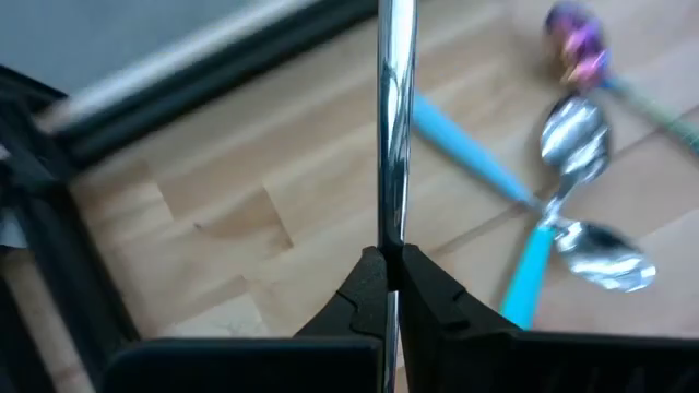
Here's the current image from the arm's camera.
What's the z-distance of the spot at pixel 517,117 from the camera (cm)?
20
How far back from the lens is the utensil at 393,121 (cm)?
9
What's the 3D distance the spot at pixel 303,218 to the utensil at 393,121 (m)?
0.12
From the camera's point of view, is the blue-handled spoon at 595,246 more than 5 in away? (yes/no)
yes
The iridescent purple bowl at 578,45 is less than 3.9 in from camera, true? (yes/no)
no
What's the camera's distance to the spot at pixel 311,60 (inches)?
8
